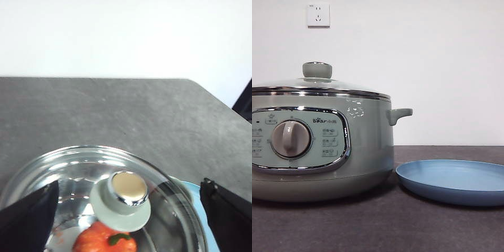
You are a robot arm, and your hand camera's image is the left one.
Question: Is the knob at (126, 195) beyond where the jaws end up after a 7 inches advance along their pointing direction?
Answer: No

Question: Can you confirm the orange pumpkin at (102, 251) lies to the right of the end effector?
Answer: No

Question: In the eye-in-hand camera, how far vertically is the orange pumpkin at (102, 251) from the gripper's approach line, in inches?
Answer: 6.3 inches down.

